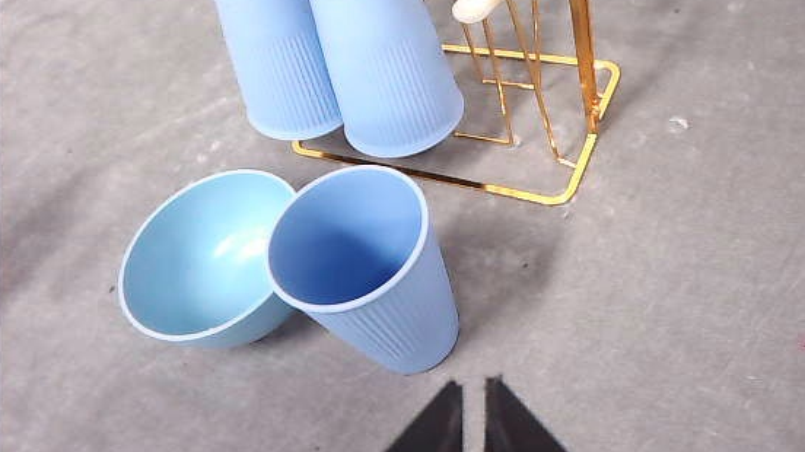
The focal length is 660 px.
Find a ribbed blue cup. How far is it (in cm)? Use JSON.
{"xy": [366, 267], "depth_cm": 37.3}
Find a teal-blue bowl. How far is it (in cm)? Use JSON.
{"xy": [206, 255], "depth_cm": 44.5}
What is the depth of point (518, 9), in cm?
53.4
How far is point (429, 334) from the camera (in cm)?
34.4
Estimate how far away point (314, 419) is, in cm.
38.1
